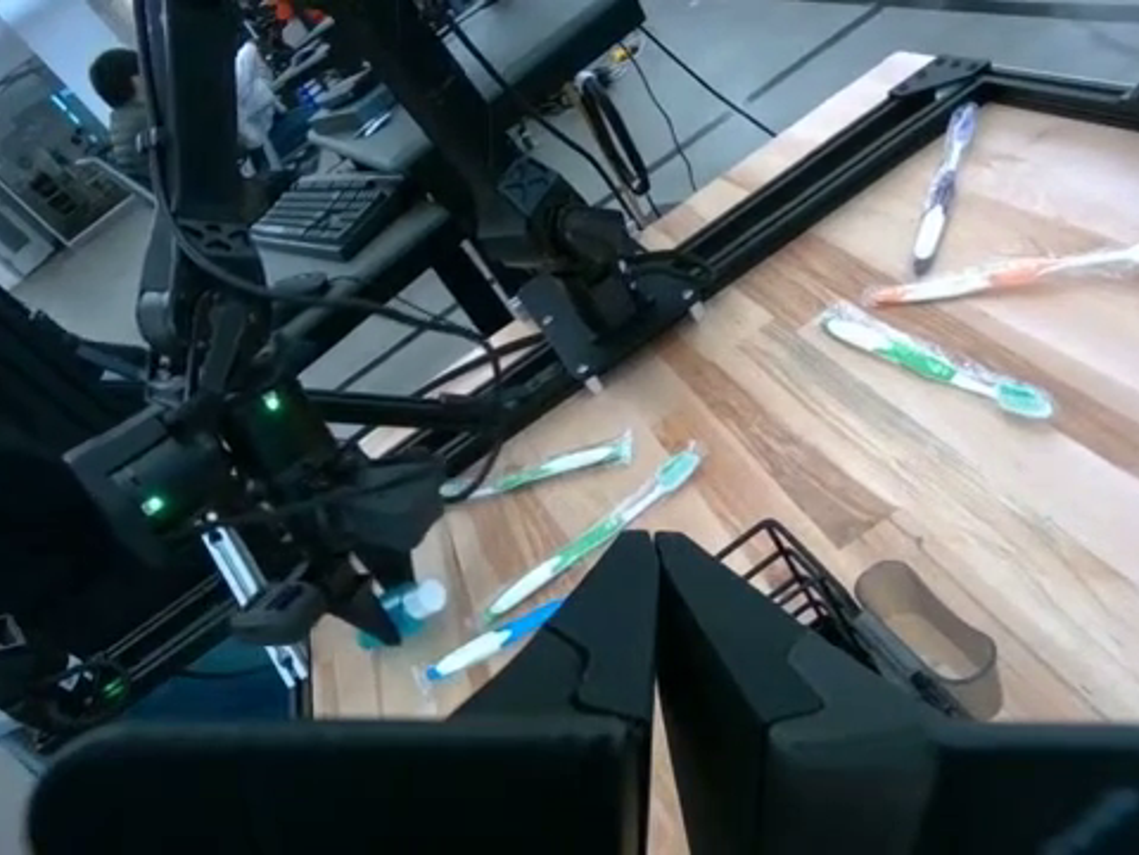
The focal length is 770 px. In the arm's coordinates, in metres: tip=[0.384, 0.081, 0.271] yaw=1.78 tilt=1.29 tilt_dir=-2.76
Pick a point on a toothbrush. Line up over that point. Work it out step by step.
Toothbrush: at (682, 464)
Going straight down, the gripper lands: below the picture
Offset right in the picture: about -0.085 m
Offset up in the picture: about 0.325 m
Picture right, in the arm's axes = (cos(yaw), sin(yaw)) = (cos(1.78), sin(1.78)) = (-0.208, 0.978)
Picture up, in the arm's axes = (-sin(yaw), cos(yaw)) = (-0.978, -0.208)
Move = offset right * picture right + offset up * picture up = -0.085 * (-0.208, 0.978) + 0.325 * (-0.978, -0.208) = (-0.300, -0.151) m
Target = tip + move = (0.384, 0.081) + (-0.300, -0.151) = (0.084, -0.070) m
Distance to move = sqrt((-0.300)^2 + (-0.151)^2) = 0.336 m
Lined up before the move (within 0.02 m)? 0.336 >= 0.02, so no
